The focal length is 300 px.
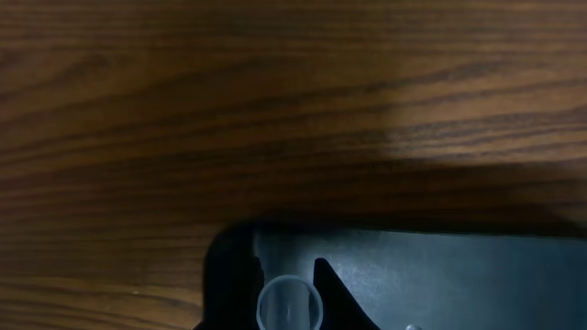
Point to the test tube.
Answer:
(289, 307)

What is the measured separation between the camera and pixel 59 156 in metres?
0.160

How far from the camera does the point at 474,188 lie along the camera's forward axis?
0.460 feet

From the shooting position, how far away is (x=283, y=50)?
0.144 m

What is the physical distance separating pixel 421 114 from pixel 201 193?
115 millimetres

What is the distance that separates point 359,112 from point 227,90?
0.216 feet

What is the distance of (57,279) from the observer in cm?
16.6

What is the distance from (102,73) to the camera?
15.4 centimetres

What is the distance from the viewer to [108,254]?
0.161 meters

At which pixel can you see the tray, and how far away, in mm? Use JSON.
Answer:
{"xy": [459, 276], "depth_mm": 141}

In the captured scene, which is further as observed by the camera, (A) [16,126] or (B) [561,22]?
(A) [16,126]

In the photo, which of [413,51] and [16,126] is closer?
[413,51]

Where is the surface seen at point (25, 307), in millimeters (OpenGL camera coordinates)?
(-152, -82, -170)

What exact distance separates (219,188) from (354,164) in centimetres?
6.9

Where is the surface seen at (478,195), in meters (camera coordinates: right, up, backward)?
(0.091, -0.014, -0.140)

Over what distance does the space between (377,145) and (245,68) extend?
0.074m

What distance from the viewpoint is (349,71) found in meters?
0.141

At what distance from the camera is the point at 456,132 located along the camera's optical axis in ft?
0.456
